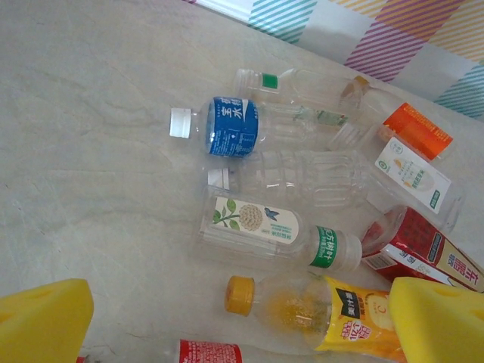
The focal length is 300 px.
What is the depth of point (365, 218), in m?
0.361
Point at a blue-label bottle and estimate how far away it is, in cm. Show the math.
Pixel: (231, 126)
Opposite edges: (251, 151), (255, 103)
Span in the image = sqrt((255 - 251)^2 + (151 - 103)^2) = 48 px
True span ≈ 5.2 cm
Depth = focal length * true span / span in the image = 300 * 5.2 / 48 = 32.5 cm
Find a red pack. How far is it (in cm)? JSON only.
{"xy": [416, 242], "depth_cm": 28.2}
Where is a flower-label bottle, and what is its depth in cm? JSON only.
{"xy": [257, 219], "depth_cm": 26.0}
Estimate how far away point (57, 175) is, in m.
0.293
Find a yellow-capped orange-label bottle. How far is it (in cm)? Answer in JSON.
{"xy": [318, 306], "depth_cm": 24.3}
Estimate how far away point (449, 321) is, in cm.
6.9
